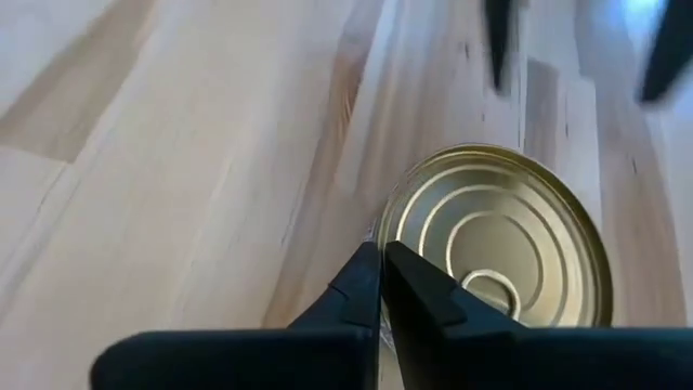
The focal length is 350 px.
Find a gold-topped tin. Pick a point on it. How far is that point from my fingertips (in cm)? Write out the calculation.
Where the fingertips would meet: at (388, 255), depth ≈ 10.9 cm
Gold-topped tin: at (484, 212), depth ≈ 13.4 cm
Forward = object depth − fingertip depth = 13.4 − 10.9 = 2.5 cm
Right of the fingertips ≈ 3.9 cm
Down from the fingertips ≈ -1.2 cm
Straight-line distance = √(forward² + right² + down²) = √(2.5² + 3.9² + (-1.2)²) = 4.8 cm
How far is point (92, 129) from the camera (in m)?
0.127
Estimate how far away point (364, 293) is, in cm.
7.1
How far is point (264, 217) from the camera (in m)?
0.130
